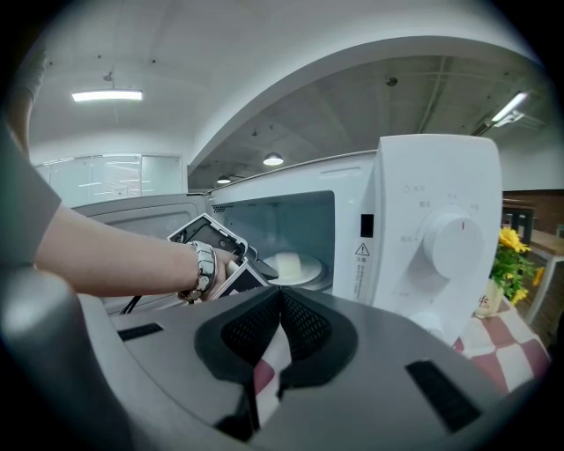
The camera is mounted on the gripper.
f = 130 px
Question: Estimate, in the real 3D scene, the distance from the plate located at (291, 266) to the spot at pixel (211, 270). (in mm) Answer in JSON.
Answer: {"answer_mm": 183}

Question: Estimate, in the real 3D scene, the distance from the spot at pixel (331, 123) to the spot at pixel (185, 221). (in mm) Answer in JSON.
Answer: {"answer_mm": 3850}

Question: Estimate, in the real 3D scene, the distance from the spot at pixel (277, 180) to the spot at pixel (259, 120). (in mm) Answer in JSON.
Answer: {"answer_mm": 3412}

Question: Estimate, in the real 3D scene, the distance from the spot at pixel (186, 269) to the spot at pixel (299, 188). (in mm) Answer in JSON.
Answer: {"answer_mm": 149}

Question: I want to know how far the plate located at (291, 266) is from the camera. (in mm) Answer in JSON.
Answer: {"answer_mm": 280}

